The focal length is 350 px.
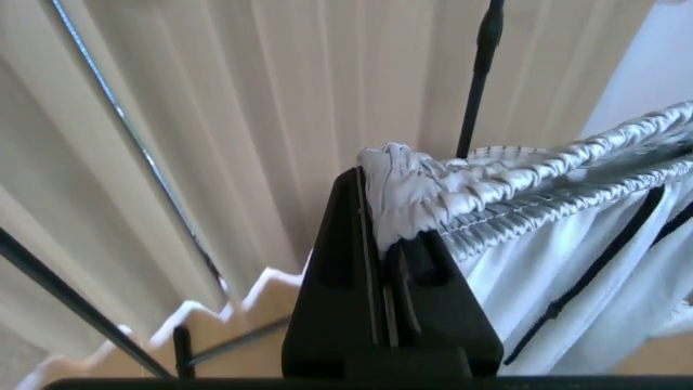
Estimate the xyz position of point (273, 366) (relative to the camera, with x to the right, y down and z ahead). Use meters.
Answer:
(-0.214, 0.497, 1.016)

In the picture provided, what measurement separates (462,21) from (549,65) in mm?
382

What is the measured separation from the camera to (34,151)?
0.627 metres

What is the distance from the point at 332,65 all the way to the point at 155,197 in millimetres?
476

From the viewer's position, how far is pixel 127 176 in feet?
2.383

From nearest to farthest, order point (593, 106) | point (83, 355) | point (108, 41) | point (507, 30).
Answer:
point (108, 41) < point (507, 30) < point (83, 355) < point (593, 106)

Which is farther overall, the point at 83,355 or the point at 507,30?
the point at 83,355

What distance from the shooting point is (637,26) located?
1046mm

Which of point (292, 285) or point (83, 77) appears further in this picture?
point (292, 285)

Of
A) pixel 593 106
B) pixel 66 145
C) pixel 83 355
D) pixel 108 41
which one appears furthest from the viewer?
pixel 593 106

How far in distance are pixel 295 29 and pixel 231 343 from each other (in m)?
0.886

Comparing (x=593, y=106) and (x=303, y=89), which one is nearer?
(x=303, y=89)

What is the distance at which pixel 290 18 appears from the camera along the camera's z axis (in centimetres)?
66.8

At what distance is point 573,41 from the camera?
3.233 feet

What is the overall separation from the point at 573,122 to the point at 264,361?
1303 mm

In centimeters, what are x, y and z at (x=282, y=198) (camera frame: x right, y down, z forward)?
(-17.7, 1.2, 96.1)

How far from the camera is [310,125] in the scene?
844 millimetres

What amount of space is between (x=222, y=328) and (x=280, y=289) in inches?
8.33

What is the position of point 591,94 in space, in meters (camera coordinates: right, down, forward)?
(0.829, -0.338, 1.205)

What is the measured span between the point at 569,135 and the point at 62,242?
61.74 inches

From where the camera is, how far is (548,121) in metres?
1.184

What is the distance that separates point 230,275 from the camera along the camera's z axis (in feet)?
3.472

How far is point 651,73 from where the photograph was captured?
1.081 m
